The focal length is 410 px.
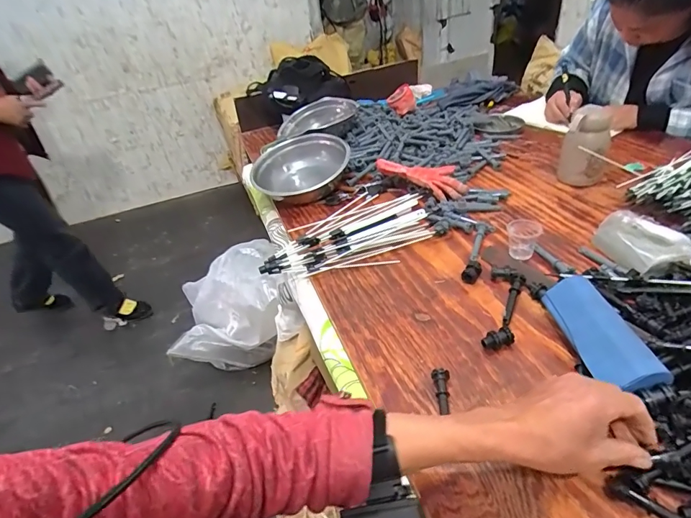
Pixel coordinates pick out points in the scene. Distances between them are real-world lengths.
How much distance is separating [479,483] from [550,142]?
93.8cm

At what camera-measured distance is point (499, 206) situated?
81.8cm

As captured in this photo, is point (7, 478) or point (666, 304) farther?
point (666, 304)

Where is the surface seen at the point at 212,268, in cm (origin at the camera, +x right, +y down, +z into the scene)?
(-47.0, 3.4, 146.7)

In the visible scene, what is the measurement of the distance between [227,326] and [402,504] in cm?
122.9

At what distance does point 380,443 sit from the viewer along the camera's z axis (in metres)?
0.35

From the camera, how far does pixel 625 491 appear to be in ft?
1.21

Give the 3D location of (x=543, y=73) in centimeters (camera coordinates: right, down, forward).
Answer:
(113.7, -107.1, 238.4)

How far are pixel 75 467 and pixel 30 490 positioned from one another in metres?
0.03

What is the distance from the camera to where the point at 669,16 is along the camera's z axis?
87.9cm

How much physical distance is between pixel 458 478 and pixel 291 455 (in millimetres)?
177

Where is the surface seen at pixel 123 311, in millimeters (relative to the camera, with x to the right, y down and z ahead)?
(-1110, 265, 2072)

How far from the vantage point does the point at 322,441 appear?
0.35 metres

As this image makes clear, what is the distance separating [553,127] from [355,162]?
1.924ft

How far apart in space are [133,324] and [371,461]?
79.02 inches

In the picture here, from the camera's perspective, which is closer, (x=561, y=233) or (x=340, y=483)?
(x=340, y=483)

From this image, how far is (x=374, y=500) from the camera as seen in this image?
1.164 ft

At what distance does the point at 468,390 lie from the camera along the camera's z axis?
49.3 cm

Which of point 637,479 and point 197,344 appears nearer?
point 637,479

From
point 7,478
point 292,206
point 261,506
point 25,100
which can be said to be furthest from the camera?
point 25,100

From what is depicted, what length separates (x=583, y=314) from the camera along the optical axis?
0.49 m

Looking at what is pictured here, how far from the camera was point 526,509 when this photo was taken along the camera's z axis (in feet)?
1.24

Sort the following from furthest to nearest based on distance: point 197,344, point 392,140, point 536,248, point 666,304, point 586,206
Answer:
point 197,344 → point 392,140 → point 586,206 → point 536,248 → point 666,304
